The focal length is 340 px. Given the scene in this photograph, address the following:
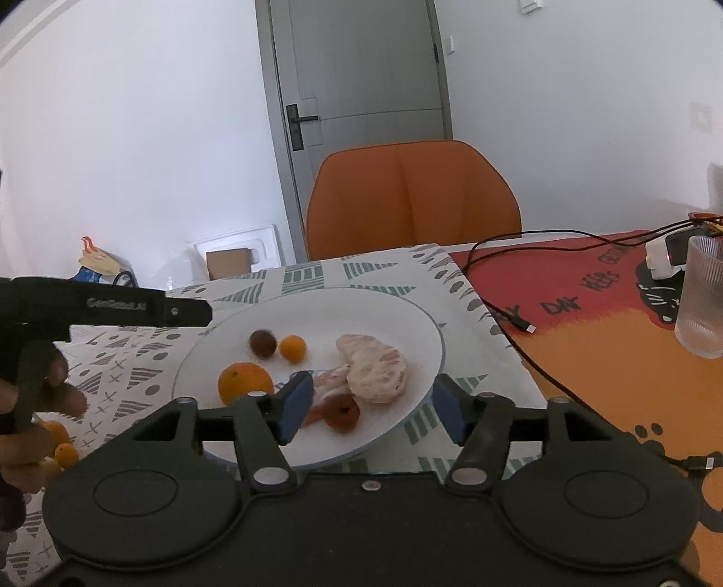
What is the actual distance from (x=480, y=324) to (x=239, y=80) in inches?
65.40

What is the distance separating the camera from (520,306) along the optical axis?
34.1 centimetres

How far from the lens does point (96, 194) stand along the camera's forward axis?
1.391m

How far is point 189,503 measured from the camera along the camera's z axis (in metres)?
0.044

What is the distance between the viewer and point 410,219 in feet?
2.493

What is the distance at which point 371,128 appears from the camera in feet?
4.916

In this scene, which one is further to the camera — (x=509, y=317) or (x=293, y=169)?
(x=293, y=169)

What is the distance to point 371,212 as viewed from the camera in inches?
28.47

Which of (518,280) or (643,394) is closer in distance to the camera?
(643,394)

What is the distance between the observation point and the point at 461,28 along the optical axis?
1.074 metres

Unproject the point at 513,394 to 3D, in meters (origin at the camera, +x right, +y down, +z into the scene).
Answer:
(0.098, 0.066, 0.213)

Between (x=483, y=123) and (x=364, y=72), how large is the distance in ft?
2.104

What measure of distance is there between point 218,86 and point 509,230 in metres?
1.514

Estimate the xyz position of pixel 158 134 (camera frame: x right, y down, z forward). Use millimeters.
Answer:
(-1104, -852, 1342)

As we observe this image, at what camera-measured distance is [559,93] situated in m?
0.703

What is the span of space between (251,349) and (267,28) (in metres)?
1.673

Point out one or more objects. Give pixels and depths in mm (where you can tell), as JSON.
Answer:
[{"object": "dried brown fruit", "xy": [342, 413], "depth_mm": 205}, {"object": "whole mandarin", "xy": [245, 384]}, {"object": "orange chair", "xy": [411, 199], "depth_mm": 754}, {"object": "small dark brown fruit", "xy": [263, 343], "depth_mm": 283}, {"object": "peeled citrus", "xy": [375, 368], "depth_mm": 232}, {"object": "small orange kumquat", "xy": [293, 348], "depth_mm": 279}]

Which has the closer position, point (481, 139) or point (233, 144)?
point (481, 139)
